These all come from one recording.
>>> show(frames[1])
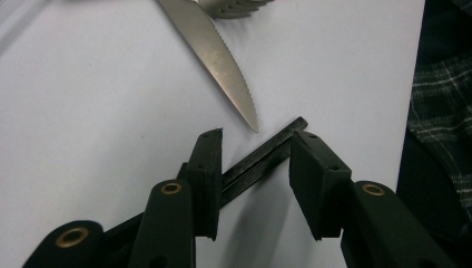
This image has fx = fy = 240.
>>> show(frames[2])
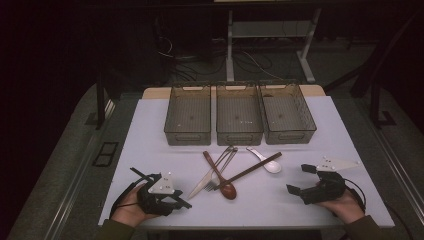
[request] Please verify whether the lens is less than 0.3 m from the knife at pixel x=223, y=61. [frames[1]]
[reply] yep
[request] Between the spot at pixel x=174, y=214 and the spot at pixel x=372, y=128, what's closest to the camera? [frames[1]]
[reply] spot at pixel x=174, y=214
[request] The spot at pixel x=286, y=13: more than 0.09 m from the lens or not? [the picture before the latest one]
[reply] yep
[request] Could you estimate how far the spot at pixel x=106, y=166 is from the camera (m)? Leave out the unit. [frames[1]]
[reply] 0.124
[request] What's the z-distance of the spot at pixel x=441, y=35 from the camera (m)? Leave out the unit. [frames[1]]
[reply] 0.238
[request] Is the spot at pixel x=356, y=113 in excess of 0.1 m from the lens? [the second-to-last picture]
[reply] yep
